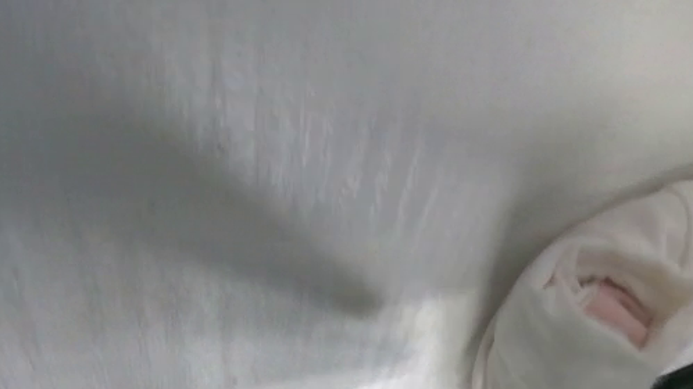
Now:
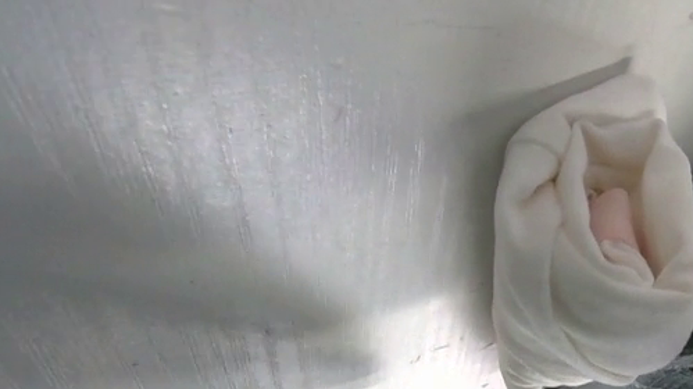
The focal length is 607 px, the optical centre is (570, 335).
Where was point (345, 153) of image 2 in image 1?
[440, 234]
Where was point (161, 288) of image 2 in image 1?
[277, 325]
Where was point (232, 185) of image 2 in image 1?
[358, 253]
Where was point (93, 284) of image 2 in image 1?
[235, 319]
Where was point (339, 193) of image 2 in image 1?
[426, 262]
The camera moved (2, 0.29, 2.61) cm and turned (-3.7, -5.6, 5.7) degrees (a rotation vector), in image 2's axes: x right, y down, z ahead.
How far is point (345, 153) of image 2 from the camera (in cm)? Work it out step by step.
In image 1: (440, 234)
Lens distortion: small
Corrected for the turn = (440, 234) rotated by (3.7, 5.6, -5.7) degrees = (488, 206)
Parallax in x = 488 - 345 = 143 px
Pixels from centre = 488 - 570 = -82 px
Depth = (focal length * move right - pixels from centre * move ahead) / parallax = (607 * 2 - (-82) * 2.61) / 143 = (1214 - (-214.02)) / 143 = 1428.02 / 143 = 10.0 cm
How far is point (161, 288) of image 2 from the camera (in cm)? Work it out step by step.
In image 1: (277, 325)
Lens distortion: small
Corrected for the turn = (277, 325) rotated by (3.7, 5.6, -5.7) degrees = (345, 312)
Parallax in x = 345 - 161 = 184 px
Pixels from centre = 345 - 570 = -225 px
Depth = (focal length * move right - pixels from centre * move ahead) / parallax = (607 * 2 - (-225) * 2.61) / 184 = (1214 - (-587.25)) / 184 = 1801.25 / 184 = 9.8 cm
